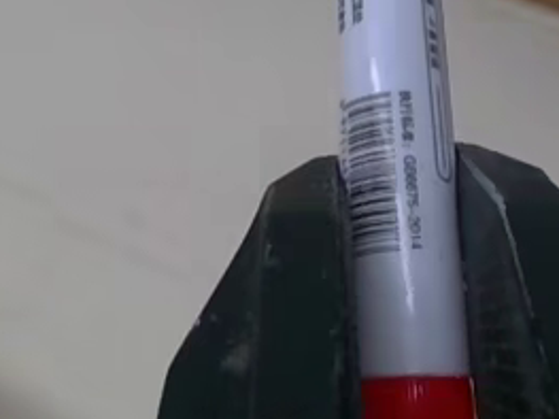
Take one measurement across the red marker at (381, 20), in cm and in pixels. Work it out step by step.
True size: about 1.2 cm
Opposite edges: (338, 24), (440, 16)
Apparent size = sqrt((440 - 338)^2 + (24 - 16)^2) = 102 px
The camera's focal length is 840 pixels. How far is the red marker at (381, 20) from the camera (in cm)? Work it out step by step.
Depth = focal length * true size / apparent size = 840 * 1.2 / 102 = 9.9 cm
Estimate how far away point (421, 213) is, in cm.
8.7
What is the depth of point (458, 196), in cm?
9.2
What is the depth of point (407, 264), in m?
0.085
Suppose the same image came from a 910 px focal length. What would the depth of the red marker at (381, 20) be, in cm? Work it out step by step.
Depth = focal length * true size / apparent size = 910 * 1.2 / 102 = 10.7 cm
